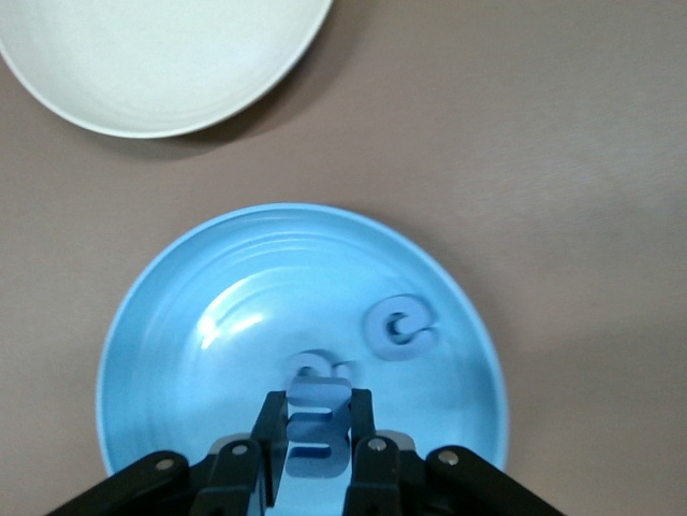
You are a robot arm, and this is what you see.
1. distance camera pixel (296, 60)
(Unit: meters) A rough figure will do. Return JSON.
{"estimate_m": 0.20}
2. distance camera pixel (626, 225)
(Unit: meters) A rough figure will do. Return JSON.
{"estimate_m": 0.19}
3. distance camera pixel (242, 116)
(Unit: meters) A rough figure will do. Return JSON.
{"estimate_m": 0.22}
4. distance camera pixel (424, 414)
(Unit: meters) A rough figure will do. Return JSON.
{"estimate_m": 0.20}
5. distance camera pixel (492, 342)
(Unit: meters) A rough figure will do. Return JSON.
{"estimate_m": 0.20}
